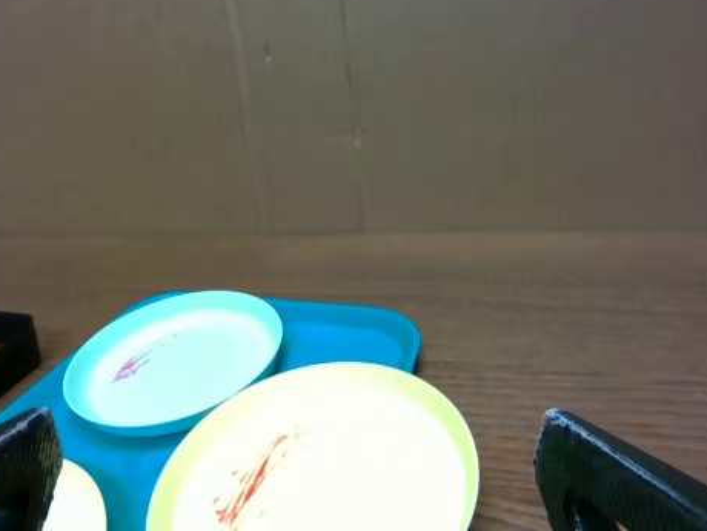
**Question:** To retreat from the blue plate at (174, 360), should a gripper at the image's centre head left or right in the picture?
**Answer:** right

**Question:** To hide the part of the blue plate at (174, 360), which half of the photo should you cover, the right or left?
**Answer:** left

